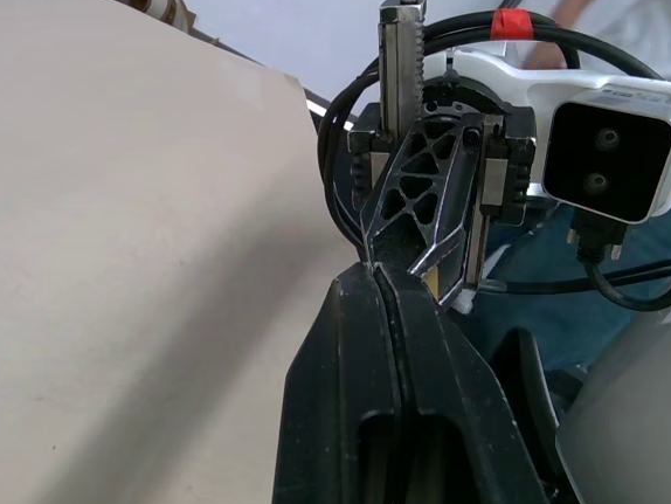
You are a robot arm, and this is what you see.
The actual distance between the spot at (45,332) and the spot at (525,39) is close to 261 millimeters.
The straight-line distance between the spot at (104,377) and the spot at (455,335) is 221 millimeters.
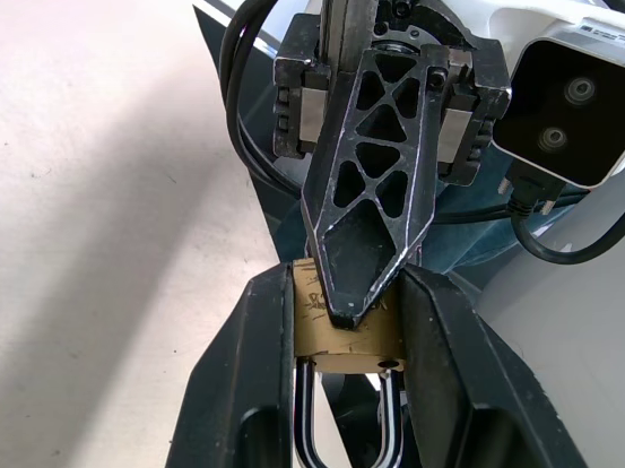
The actual distance between the spot at (599,91) and the spot at (90,236) is close to 241 millimeters.
The straight-line distance between the spot at (344,285) and the spot at (583,132) is 104 millimeters.
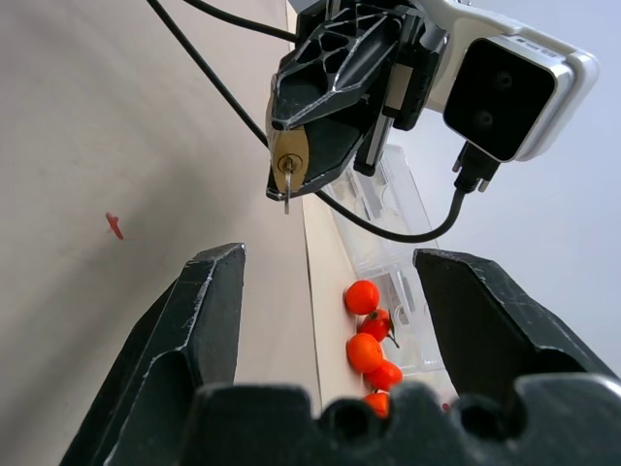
The actual distance between the spot at (557,84) and the spot at (27,368) is close to 201 millimeters.
The straight-line distance between the spot at (138,114) and the spot at (374,100) is 138 millimeters.
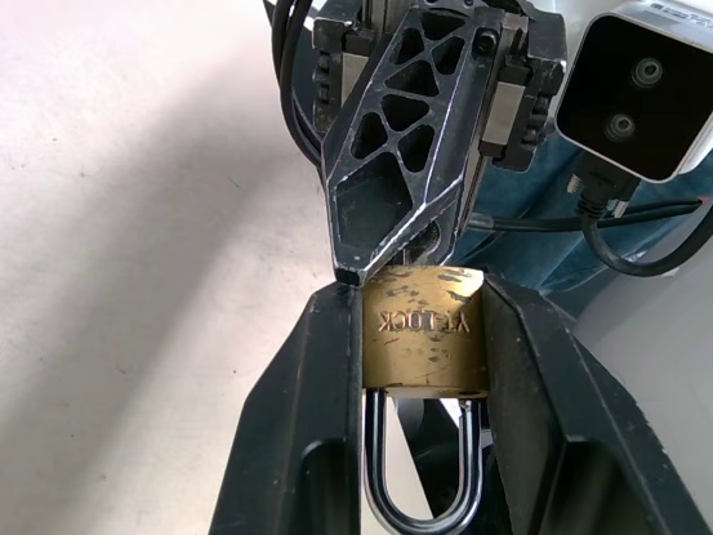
The actual distance between the spot at (299,279) and the spot at (45,441) is close to 156 millimeters.
The straight-line distance between the spot at (502,43) and the spot at (531,65) is 9 millimeters.
